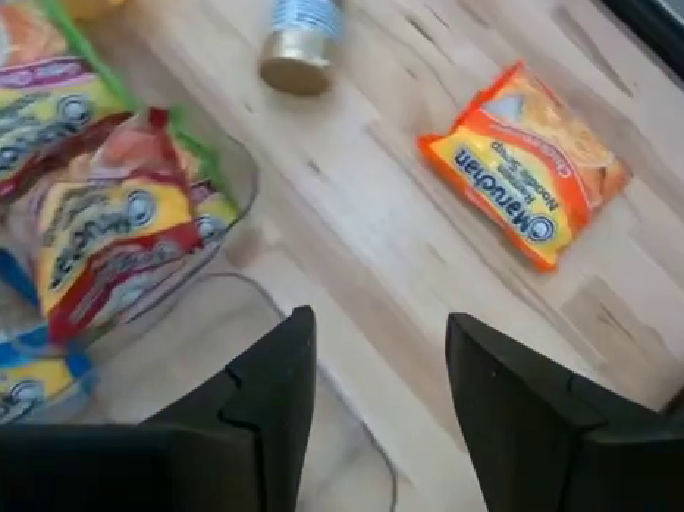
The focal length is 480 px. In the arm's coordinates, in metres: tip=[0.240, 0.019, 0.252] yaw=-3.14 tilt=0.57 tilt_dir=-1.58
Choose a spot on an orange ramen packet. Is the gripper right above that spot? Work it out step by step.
Orange ramen packet: at (523, 159)
Spot straight below the gripper: (352, 348)
Gap right in the picture ≈ 0.131 m
Gap up in the picture ≈ 0.142 m
Picture right, in the arm's axes = (cos(yaw), sin(yaw)) = (cos(-3.14), sin(-3.14)) = (-1.000, -0.002)
Picture up, in the arm's axes = (-sin(yaw), cos(yaw)) = (0.002, -1.000)
Move = gap right × picture right + gap up × picture up = 0.131 × (-1.000, -0.002) + 0.142 × (0.002, -1.000) = (-0.131, -0.142) m
Target = tip + move = (0.240, 0.019) + (-0.131, -0.142) = (0.109, -0.123) m
Distance to move = √((-0.131)² + (-0.142)²) = 0.193 m
Lined up (within 0.02 m)? 0.193 ≥ 0.02, so no
